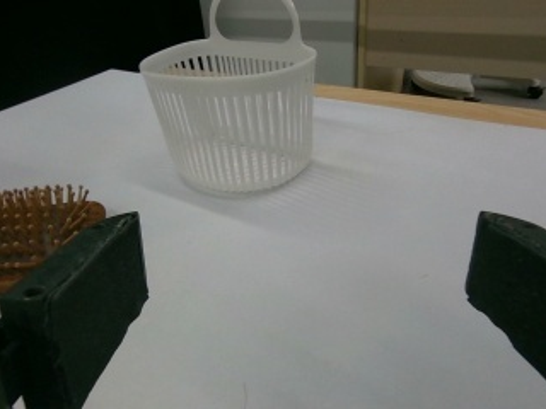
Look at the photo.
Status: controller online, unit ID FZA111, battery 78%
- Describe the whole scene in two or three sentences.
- A white plastic basket with slotted sides and a looped handle stands on a white tabletop with a light wood edge. Part of a brown hairbrush with its bristles up shows at the left, and two dark gripper fingers reach in from either side. Behind the table there is a dark area on the left and what looks like tan furniture on the right.
- Distance of the basket at pixel (232,120) from camera < 100mm? Reply YES or NO.
- NO.
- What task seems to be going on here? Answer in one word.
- Grasping
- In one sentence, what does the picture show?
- Two dark gripper fingers are open over a white table that holds a white slotted basket and a brown hairbrush.
- Distance of the point at (314,130) from the lens? Tell me briefly.
- 377mm or so.
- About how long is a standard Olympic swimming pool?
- An Olympic swimming pool is 50 metres long.
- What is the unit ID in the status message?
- FZA111
